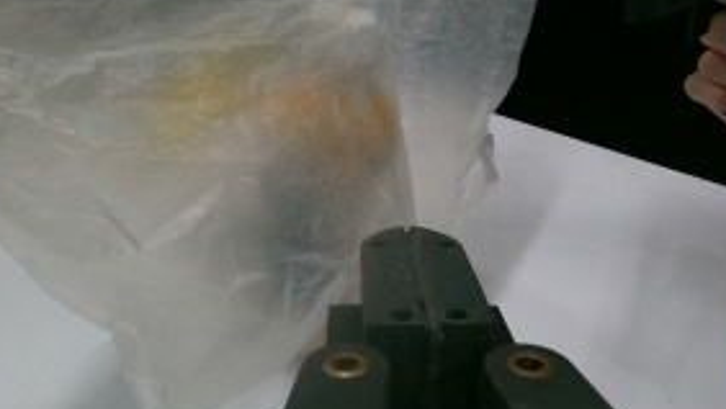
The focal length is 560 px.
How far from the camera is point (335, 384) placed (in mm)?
67

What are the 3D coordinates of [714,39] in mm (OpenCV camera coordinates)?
(200, -94, 326)

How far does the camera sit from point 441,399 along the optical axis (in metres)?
0.079

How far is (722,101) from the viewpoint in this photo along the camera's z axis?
34.3 cm

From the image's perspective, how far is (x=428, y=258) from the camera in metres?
0.102

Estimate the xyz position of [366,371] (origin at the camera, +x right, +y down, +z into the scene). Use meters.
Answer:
(0.000, 0.021, 0.069)

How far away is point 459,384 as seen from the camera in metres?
0.079

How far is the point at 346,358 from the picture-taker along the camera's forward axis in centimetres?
7.2

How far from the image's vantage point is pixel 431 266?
0.098 metres

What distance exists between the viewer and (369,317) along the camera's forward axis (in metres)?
0.081

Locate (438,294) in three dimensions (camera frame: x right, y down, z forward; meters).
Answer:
(0.012, 0.014, 0.088)

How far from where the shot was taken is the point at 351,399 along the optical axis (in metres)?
0.064
